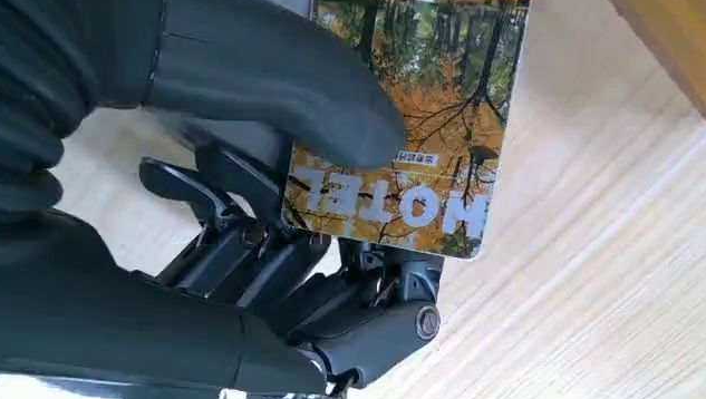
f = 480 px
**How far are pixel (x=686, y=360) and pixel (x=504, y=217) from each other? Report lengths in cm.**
12.6 cm.

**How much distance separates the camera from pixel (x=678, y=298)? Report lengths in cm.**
19.1 cm.

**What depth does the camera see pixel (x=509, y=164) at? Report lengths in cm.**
16.1 cm.

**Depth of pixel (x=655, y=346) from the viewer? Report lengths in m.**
0.201 m.

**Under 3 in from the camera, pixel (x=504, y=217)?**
No.

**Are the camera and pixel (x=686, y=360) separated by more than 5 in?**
Yes.

